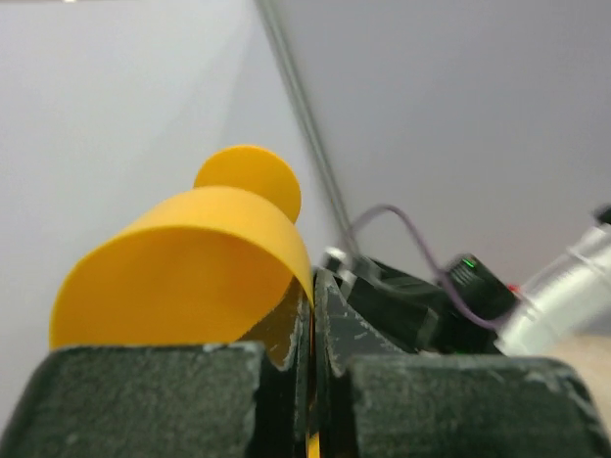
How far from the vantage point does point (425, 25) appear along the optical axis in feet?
2.466

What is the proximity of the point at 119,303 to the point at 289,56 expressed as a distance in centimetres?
92.4

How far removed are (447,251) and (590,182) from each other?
0.344 meters

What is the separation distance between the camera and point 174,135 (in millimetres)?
709

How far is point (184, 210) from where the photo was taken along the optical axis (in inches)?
4.63

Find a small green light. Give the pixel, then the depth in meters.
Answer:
(468,261), 0.395 meters

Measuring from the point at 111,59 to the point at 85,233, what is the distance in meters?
0.281

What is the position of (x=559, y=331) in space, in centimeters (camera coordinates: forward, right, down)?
(39.7, 27.0, 10.9)

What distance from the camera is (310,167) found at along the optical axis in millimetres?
1046

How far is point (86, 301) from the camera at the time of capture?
0.126m

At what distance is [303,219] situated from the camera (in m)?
1.010

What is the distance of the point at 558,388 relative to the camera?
1.23 inches

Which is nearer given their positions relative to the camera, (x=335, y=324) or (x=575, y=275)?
(x=335, y=324)

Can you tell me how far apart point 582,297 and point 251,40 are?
2.674 ft

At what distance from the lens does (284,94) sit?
0.968 metres

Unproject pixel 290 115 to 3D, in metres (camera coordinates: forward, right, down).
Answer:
(0.983, -0.039, -0.290)

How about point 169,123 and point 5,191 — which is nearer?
point 5,191

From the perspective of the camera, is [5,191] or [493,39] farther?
[493,39]
